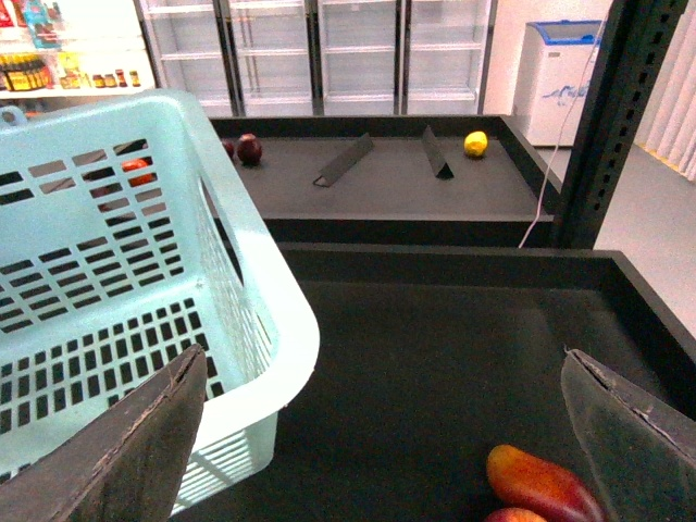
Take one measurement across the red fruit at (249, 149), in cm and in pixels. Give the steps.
True size ≈ 8.6 cm
Endpoints: (249, 134), (249, 164)
Apparent size = 164 − 134 = 30 px
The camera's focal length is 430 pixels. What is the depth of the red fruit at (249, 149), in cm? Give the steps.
Distance from the camera = focal length × true size / apparent size = 430 × 8.6 / 30 = 123.3 cm
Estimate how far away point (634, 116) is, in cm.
65.1
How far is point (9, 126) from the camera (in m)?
0.290
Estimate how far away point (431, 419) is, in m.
0.556
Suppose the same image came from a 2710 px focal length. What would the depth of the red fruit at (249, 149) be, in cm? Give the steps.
Distance from the camera = focal length × true size / apparent size = 2710 × 8.6 / 30 = 776.9 cm
